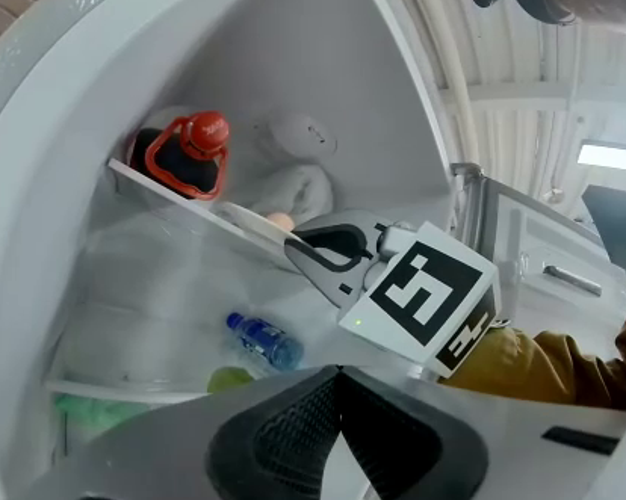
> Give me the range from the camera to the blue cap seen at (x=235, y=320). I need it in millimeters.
About 522 millimeters.
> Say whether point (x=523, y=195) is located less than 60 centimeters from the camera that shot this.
Yes.
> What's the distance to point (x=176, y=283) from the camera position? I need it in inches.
About 18.0 inches.
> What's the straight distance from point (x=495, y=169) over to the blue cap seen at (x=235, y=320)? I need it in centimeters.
About 269.4 centimeters.
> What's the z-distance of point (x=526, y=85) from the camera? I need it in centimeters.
About 96.2 centimeters.
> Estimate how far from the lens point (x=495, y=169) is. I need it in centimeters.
About 188.8 centimeters.
